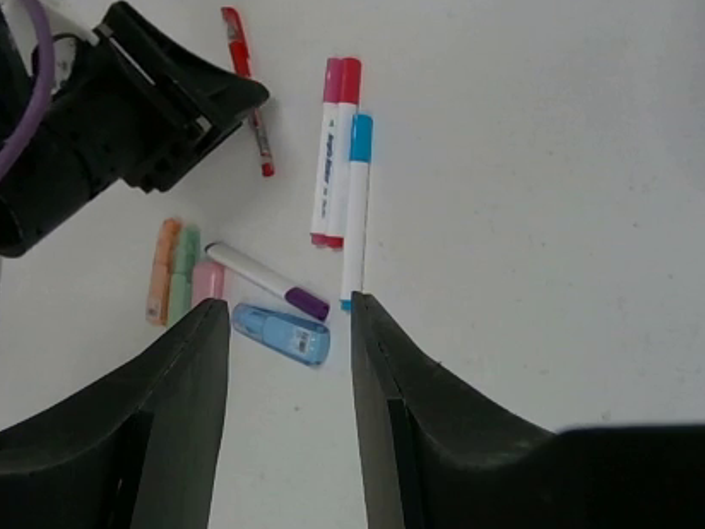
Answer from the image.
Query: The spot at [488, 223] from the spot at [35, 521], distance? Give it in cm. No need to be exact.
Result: 34 cm
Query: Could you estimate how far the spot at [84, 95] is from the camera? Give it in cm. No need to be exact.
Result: 35 cm
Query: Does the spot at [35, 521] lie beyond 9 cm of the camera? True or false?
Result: false
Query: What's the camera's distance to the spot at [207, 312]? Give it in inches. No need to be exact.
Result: 5 in
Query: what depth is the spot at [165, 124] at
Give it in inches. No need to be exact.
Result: 15 in
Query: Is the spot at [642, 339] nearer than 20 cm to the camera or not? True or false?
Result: false
